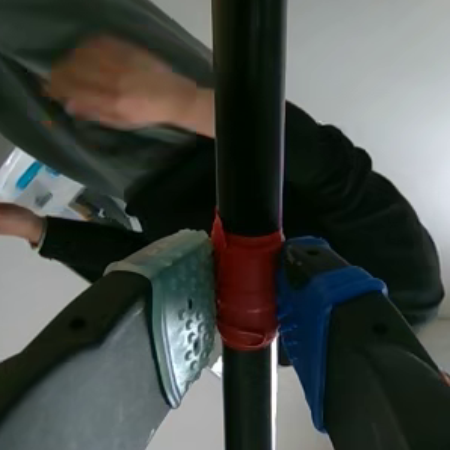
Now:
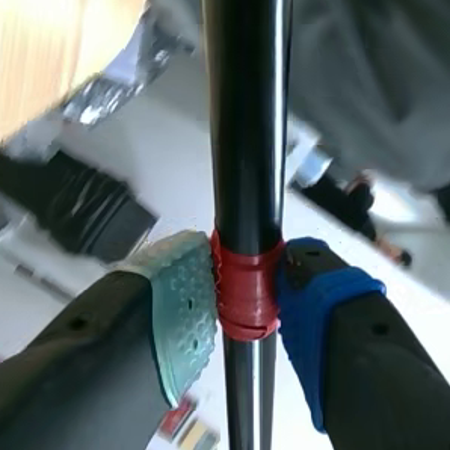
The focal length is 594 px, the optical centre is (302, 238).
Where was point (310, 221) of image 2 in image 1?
[60, 282]
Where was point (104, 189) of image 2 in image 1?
out of view
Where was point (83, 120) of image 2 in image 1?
out of view
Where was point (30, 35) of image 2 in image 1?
out of view
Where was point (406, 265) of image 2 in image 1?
hidden
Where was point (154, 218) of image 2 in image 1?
out of view
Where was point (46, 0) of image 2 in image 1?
out of view
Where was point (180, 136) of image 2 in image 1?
out of view
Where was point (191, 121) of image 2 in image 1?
out of view
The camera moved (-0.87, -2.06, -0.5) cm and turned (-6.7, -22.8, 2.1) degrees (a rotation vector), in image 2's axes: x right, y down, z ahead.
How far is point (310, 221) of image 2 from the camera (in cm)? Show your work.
In image 1: (60, 282)
Lens distortion: small
Corrected for the turn = (60, 282) rotated by (6.7, 22.8, -2.1) degrees = (309, 215)
Disparity in y = 215 - 221 = -6 px, too small to triangulate
Depth: about 235.3 cm
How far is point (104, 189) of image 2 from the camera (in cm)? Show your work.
In image 1: out of view, so can't triangulate
Depth: about 190.3 cm
